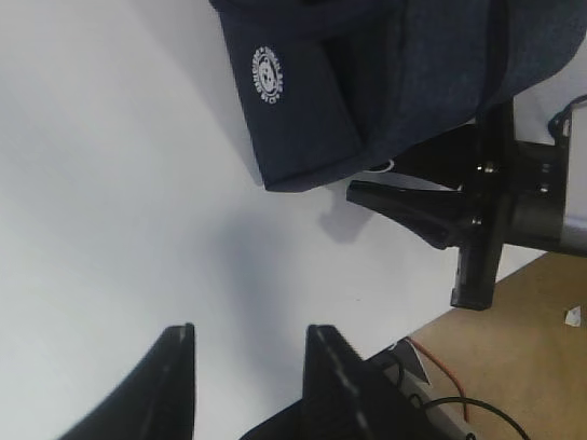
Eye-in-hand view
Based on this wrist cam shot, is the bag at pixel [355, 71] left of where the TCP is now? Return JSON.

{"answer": false}

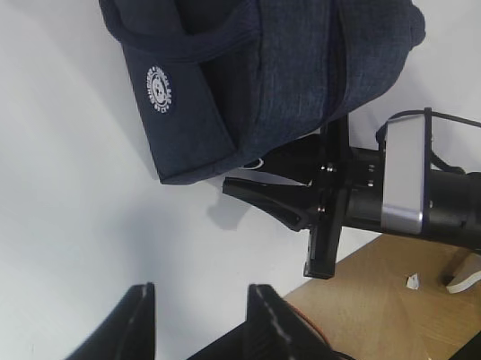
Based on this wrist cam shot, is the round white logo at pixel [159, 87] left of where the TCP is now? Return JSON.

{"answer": true}

